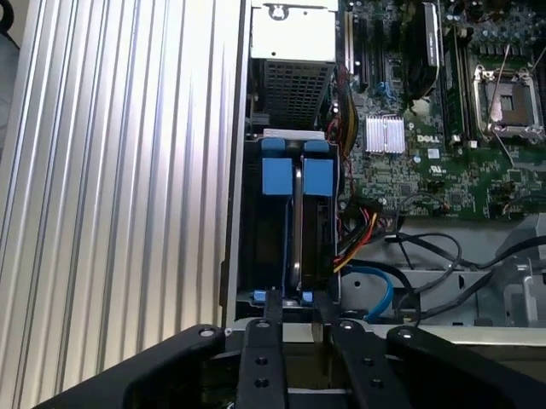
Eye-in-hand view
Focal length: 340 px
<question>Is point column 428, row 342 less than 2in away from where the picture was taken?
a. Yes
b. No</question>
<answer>b. No</answer>
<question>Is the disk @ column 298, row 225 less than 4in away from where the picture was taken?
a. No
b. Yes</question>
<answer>a. No</answer>
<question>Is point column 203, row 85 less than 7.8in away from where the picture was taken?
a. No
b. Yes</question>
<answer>a. No</answer>
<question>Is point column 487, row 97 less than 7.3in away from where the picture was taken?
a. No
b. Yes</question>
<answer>a. No</answer>
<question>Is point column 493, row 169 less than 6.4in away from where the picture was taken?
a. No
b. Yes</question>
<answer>a. No</answer>
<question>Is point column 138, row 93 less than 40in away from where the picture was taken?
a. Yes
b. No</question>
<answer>a. Yes</answer>
